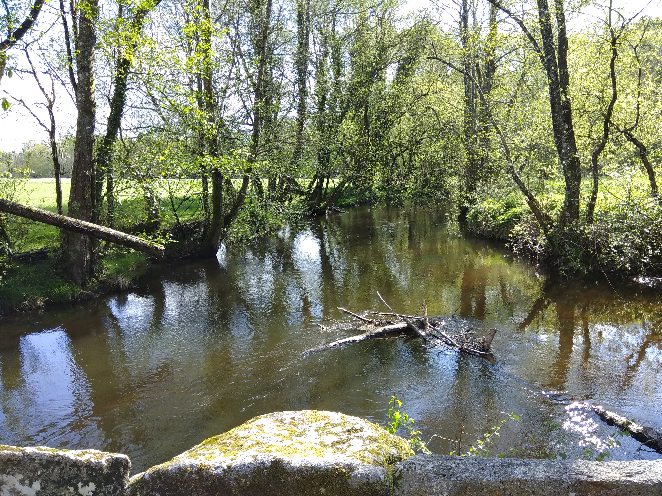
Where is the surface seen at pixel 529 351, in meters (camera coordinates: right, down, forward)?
(3.84, 2.01, 8.02)

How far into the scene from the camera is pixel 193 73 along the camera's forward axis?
12.7m

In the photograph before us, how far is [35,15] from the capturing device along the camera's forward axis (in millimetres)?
8273

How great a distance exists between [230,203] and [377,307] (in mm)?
8767

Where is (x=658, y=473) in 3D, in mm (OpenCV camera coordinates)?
(1745, 1201, 2205)

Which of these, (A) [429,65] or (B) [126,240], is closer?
(B) [126,240]

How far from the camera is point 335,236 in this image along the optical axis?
20844mm

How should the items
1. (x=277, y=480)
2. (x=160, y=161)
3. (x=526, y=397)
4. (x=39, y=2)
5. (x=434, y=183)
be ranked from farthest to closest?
(x=434, y=183) > (x=160, y=161) > (x=39, y=2) > (x=526, y=397) > (x=277, y=480)

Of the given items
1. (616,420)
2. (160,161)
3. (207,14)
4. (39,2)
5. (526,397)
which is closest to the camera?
(616,420)

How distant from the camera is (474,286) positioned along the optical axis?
40.0ft

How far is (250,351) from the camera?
854 centimetres

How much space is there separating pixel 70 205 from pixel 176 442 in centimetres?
870

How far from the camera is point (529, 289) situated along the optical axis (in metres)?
12.0

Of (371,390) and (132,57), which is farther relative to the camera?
(132,57)

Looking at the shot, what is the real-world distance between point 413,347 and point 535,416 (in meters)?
2.77

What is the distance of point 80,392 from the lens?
7.31m

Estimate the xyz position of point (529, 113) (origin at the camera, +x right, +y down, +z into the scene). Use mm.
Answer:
(6975, -4729, 14516)

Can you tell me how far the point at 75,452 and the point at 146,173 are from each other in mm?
11649

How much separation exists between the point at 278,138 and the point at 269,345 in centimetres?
1136

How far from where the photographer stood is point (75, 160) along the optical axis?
37.9 ft

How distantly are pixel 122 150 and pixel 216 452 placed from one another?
12980 mm

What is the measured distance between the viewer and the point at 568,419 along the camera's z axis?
5.81 meters

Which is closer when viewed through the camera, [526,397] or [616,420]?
[616,420]
